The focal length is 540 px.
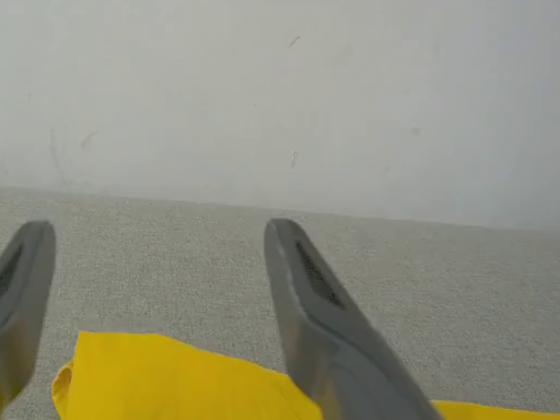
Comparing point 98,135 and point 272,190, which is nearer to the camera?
point 98,135

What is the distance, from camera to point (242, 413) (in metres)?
0.235

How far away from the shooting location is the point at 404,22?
22.01 inches

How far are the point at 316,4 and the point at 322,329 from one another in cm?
50.3

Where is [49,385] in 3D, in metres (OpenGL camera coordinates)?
(-0.111, -0.086, -0.245)

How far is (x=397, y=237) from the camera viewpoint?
1.514ft

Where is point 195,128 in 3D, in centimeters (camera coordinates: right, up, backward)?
(-9.2, 8.9, -57.4)

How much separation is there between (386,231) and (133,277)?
0.744 ft

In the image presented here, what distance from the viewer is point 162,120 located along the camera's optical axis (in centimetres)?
56.3

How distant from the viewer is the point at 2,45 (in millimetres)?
494

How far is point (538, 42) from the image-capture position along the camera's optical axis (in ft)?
1.957

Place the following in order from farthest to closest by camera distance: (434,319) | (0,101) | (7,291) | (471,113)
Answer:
(471,113), (0,101), (434,319), (7,291)

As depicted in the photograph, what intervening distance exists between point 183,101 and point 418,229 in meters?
0.265

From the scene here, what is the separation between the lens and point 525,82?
616 mm

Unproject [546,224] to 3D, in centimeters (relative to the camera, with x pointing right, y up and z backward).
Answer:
(32.0, -1.7, -71.2)

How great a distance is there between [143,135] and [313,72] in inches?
7.54

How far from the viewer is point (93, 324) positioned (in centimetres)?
28.6

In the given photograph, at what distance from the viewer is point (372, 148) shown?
62.1 cm

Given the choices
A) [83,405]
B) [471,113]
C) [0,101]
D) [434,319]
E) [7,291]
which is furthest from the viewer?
[471,113]

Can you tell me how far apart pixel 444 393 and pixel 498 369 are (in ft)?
0.156

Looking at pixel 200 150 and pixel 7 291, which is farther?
pixel 200 150

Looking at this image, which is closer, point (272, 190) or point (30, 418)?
point (30, 418)

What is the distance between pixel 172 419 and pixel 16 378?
0.161m
